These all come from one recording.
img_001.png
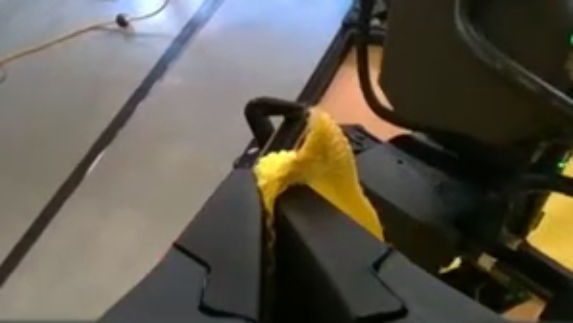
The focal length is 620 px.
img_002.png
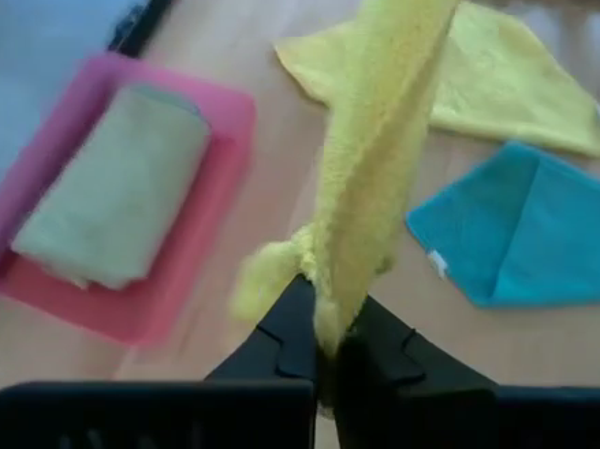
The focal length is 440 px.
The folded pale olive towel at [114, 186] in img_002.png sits 0.42m from the camera.
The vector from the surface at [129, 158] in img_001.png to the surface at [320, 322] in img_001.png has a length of 2.17m.
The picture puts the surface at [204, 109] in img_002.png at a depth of 0.47m.
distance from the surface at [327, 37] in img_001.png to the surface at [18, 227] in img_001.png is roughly 1.30m
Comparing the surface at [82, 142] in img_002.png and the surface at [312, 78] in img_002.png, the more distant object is the surface at [312, 78] in img_002.png.
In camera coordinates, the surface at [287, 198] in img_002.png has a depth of 0.46m.
